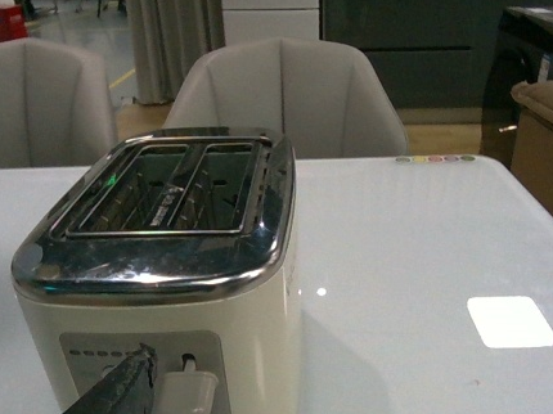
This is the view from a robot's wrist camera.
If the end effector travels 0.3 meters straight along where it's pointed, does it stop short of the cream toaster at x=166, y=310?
no
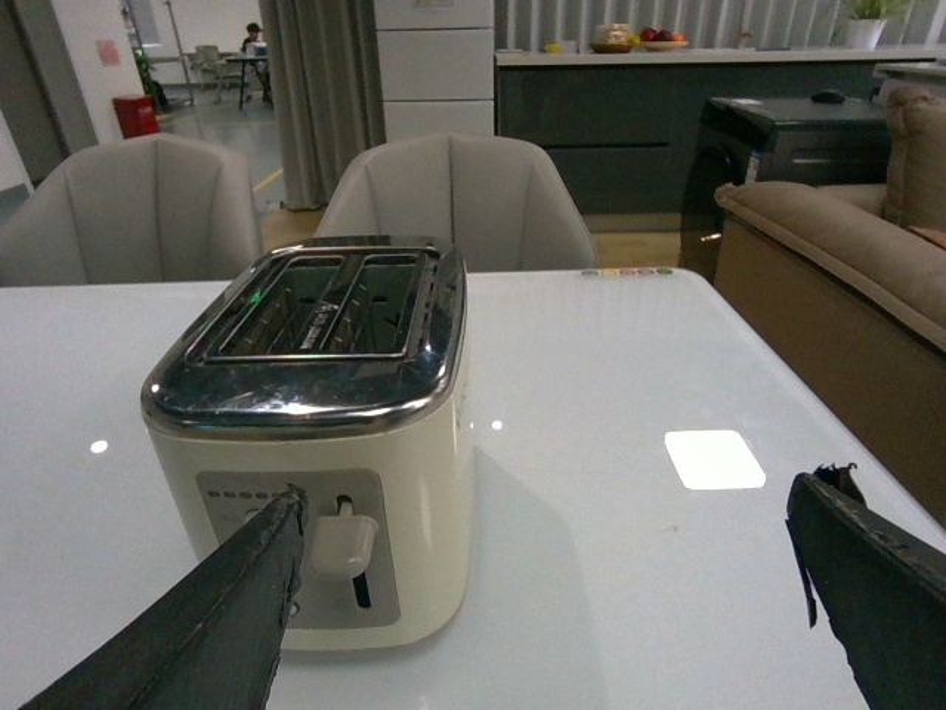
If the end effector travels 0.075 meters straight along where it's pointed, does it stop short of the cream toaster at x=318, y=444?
yes
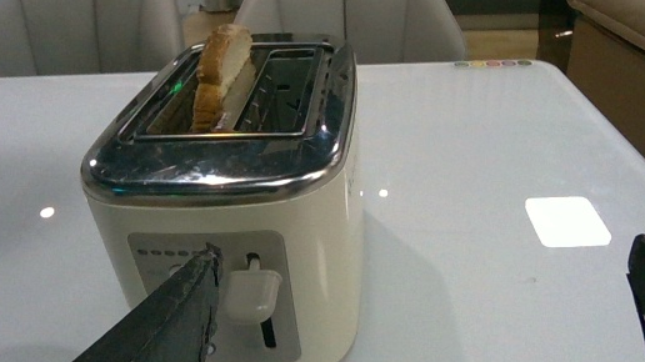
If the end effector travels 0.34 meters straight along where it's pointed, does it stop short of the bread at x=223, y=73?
no
